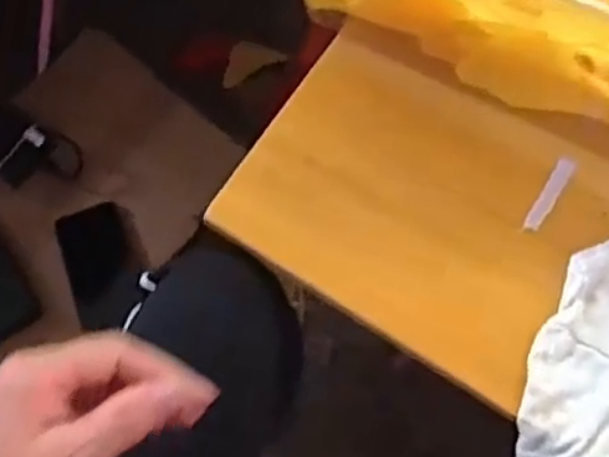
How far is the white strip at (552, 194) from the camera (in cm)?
50.7
